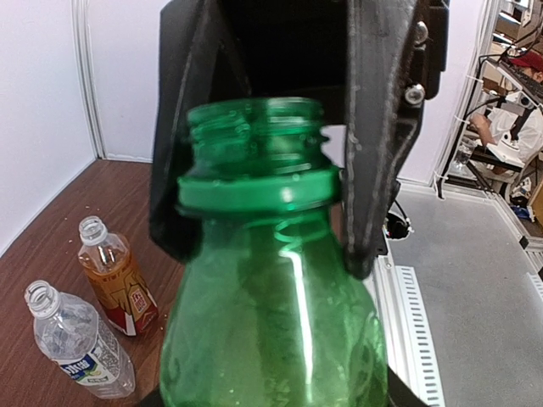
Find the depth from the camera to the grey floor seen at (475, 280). 46.7 centimetres
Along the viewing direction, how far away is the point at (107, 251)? 27.0 centimetres
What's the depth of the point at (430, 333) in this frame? 37.8 centimetres
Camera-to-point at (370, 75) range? 4.6 centimetres
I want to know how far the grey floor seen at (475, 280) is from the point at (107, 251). 61.9 centimetres
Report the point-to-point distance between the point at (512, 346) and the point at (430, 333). 17.7 centimetres
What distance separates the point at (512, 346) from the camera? 34.5 centimetres
